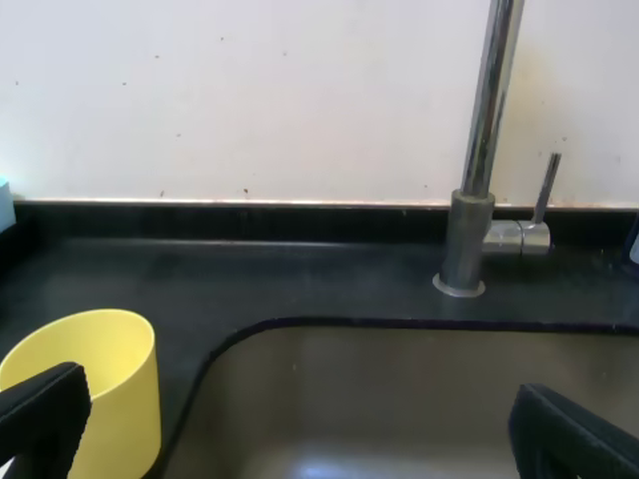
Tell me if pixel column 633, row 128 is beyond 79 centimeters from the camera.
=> no
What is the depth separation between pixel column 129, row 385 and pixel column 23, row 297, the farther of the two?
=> 19.6 centimeters
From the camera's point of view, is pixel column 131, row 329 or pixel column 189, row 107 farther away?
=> pixel column 189, row 107
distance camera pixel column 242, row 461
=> 26.4 centimeters
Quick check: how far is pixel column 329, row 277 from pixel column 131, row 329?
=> 21.4 centimeters
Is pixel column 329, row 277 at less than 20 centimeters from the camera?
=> no
